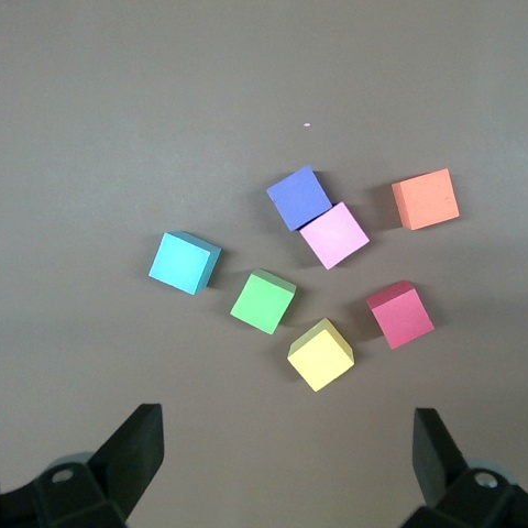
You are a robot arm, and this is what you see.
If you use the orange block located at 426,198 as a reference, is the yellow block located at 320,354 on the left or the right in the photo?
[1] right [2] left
[2]
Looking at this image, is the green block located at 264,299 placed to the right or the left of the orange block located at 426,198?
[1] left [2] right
[1]
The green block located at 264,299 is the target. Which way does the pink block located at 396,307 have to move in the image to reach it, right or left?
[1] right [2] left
[2]
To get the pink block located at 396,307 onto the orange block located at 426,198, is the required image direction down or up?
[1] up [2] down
[1]
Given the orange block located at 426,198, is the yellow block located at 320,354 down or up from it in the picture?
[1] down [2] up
[1]
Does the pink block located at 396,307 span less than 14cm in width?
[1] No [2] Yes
[2]
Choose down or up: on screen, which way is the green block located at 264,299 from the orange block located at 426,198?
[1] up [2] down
[2]
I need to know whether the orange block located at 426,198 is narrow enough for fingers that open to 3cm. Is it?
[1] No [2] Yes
[1]
